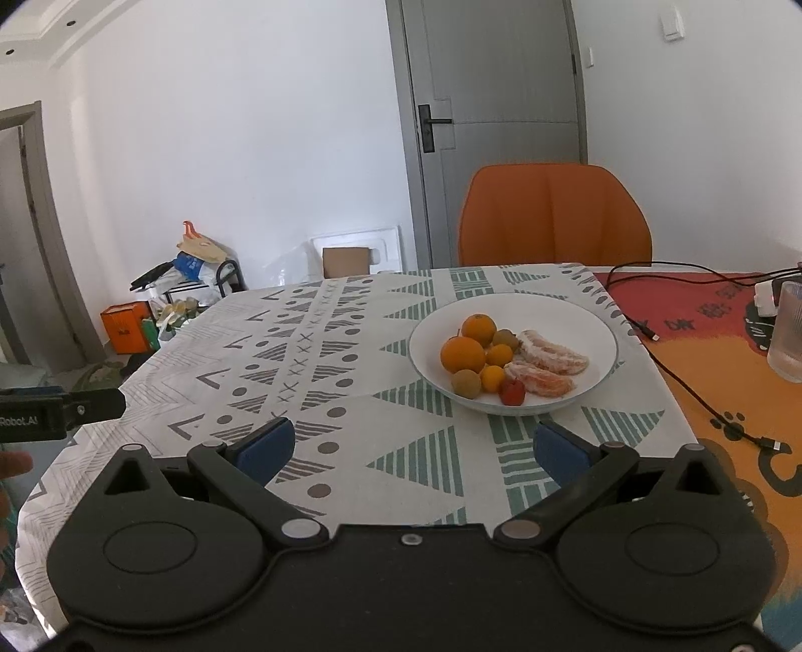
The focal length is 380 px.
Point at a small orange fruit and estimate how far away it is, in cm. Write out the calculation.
Location: (477, 327)
Endpoints: (465, 320), (493, 336)
Size in pixels = √((493 - 465)² + (336 - 320)²) = 32 px
Real size ≈ 3.5 cm
Depth = focal length × real size / size in pixels = 380 × 3.5 / 32 = 41.6 cm
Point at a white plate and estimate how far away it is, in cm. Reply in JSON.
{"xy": [561, 322], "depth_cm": 40.0}
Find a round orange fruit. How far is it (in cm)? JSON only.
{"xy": [499, 354], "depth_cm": 36.6}
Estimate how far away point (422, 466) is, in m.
0.282
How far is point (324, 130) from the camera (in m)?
1.601
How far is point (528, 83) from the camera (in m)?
1.417
